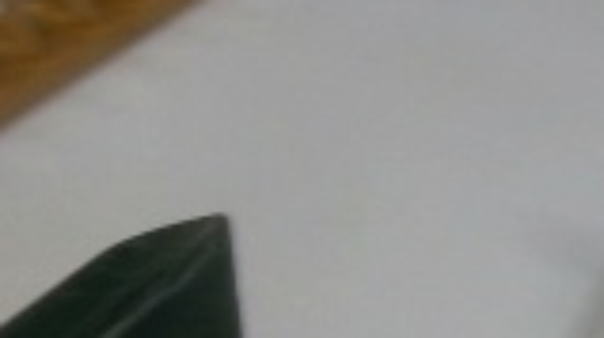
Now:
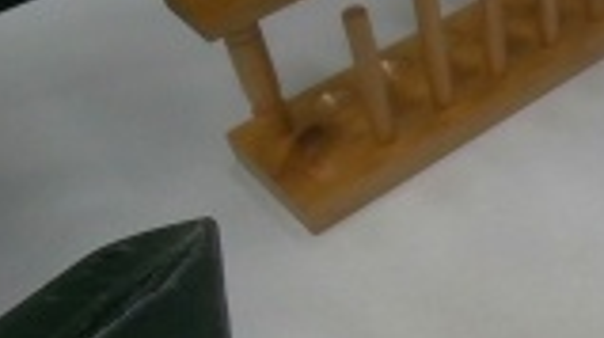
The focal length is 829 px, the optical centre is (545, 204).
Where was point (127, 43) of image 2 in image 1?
out of view
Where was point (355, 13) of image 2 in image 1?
out of view
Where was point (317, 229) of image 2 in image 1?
out of view
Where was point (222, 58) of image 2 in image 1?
out of view
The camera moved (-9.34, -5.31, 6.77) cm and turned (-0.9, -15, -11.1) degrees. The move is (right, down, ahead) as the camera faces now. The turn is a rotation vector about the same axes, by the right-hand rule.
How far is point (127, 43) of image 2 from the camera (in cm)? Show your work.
Match in image 1: out of view, so can't triangulate
Depth ≈ 43.3 cm
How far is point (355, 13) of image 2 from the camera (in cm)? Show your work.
Match in image 1: out of view, so can't triangulate
Depth ≈ 29.6 cm
